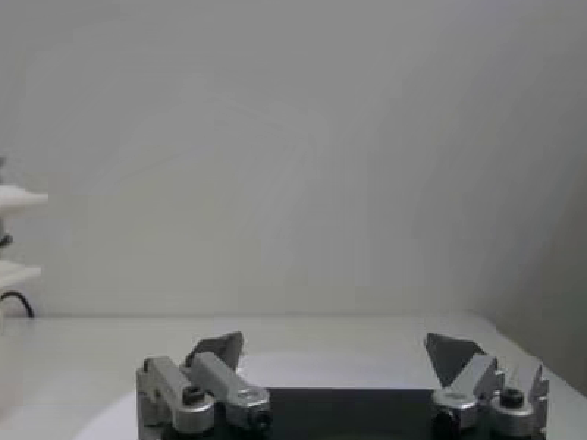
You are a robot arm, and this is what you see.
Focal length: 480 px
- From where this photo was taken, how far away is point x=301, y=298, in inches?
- Somewhere near 27.4 inches.
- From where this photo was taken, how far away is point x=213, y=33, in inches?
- Somewhere near 25.8 inches.
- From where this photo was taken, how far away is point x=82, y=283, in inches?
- Somewhere near 27.4 inches.
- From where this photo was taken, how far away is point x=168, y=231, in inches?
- Somewhere near 27.1 inches.
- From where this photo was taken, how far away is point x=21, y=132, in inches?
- Somewhere near 26.6 inches.
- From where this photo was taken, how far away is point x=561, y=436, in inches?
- Somewhere near 14.7 inches.
